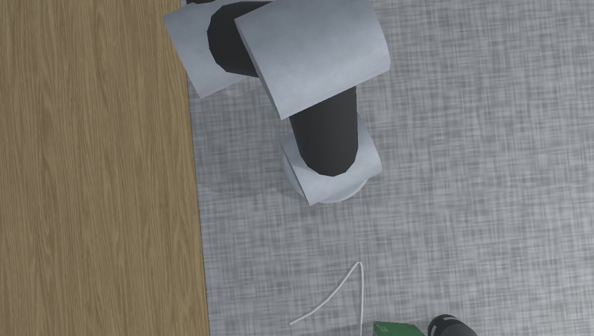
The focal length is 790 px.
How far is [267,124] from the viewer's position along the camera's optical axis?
4.057 ft

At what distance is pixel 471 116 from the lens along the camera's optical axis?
4.084 feet

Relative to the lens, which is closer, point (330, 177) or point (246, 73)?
point (246, 73)

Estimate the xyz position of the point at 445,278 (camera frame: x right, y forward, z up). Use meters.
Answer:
(0.232, 1.237, -0.174)

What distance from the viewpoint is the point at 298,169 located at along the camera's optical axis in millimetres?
1091

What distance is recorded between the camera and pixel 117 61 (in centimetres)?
217.6

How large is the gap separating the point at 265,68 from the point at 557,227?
71.4 centimetres

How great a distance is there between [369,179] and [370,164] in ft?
0.443

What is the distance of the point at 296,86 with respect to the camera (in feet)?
2.374

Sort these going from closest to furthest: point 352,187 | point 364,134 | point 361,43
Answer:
1. point 361,43
2. point 364,134
3. point 352,187

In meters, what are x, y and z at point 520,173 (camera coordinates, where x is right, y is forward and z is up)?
(0.353, 1.244, -0.008)

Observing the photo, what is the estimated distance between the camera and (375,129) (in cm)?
124.0

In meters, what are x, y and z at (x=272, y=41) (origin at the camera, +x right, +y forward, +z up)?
(-0.022, 0.712, 0.114)

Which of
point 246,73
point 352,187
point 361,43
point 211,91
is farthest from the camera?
point 352,187

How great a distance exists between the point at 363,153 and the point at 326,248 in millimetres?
206

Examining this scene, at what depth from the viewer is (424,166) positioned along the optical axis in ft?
4.071

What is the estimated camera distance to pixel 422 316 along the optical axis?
4.051 feet

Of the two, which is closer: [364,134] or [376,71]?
[376,71]

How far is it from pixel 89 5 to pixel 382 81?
47.77 inches

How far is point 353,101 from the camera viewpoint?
88.1 cm

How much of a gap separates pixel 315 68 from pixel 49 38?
5.361 feet

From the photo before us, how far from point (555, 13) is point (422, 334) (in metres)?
0.550

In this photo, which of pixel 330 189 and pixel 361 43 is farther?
pixel 330 189
